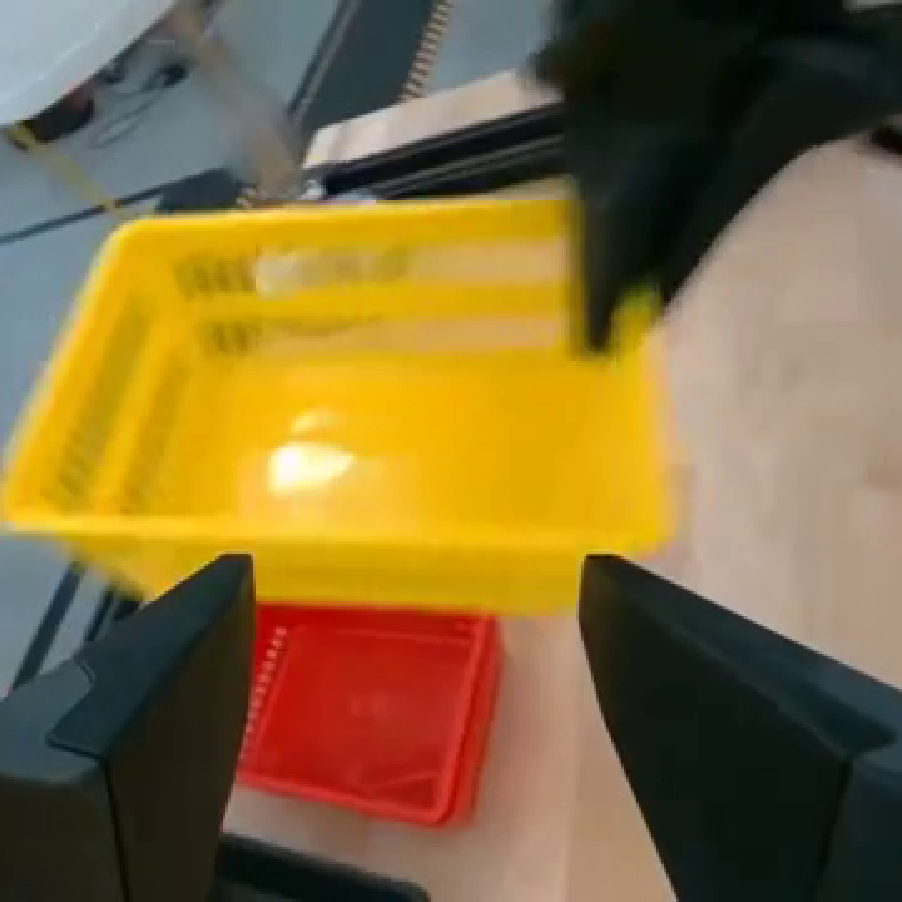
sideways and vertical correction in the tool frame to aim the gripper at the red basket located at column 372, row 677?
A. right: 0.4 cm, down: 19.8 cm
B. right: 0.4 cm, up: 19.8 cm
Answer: A
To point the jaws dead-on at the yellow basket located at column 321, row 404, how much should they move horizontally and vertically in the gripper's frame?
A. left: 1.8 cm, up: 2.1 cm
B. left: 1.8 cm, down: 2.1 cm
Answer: B
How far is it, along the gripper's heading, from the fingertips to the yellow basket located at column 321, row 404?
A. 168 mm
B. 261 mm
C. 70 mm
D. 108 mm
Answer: A
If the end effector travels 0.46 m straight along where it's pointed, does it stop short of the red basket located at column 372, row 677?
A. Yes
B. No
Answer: B
